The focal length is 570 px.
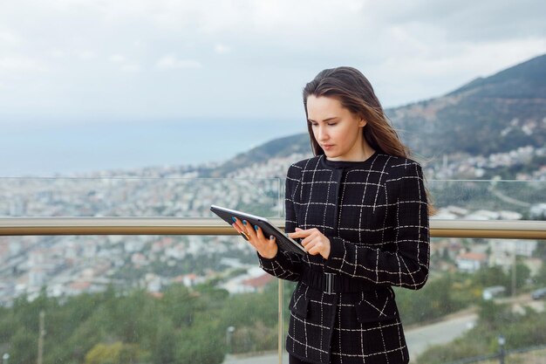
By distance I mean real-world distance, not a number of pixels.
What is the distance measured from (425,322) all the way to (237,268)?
32.6 inches

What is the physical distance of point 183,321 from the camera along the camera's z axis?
2.42 metres

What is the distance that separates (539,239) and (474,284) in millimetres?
331

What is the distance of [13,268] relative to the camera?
2369 millimetres

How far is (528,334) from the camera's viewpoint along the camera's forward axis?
246 centimetres

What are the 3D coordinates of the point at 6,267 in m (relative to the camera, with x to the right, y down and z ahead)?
(-1.10, 0.35, 2.36)

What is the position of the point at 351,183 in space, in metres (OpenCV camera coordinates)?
(0.19, 0.00, 1.41)

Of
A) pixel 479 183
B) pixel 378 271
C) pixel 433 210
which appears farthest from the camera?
pixel 479 183

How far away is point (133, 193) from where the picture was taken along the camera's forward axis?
7.91 ft

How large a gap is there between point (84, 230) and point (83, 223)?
0.10 ft

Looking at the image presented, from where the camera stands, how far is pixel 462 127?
412 centimetres

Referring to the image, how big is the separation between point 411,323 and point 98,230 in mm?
1346

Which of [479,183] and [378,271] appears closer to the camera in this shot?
[378,271]

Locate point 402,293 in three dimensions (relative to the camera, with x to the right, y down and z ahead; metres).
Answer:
(0.55, 0.47, 2.44)

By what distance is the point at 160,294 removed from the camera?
243 centimetres

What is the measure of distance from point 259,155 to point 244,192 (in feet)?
4.34

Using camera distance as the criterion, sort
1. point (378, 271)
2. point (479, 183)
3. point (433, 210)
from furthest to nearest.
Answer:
point (479, 183), point (433, 210), point (378, 271)

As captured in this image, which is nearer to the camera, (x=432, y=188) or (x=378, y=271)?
(x=378, y=271)

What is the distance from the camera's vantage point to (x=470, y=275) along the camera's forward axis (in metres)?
2.46

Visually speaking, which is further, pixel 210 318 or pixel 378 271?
pixel 210 318

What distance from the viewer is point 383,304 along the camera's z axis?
1.38 meters

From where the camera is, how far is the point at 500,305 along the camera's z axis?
2.45m

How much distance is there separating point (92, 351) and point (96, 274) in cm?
32
